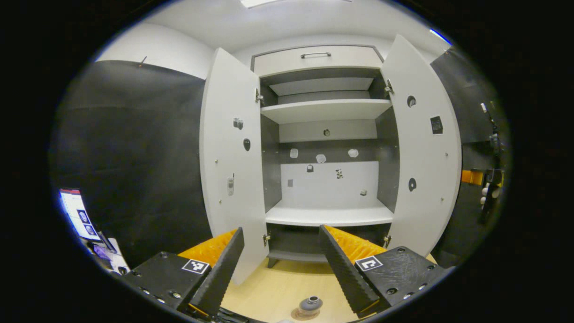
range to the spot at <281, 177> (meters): 0.721
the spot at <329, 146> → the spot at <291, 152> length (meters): 0.180
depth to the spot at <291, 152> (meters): 0.704
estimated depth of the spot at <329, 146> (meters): 0.659
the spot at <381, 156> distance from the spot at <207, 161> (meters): 0.622
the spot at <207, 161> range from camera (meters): 0.252
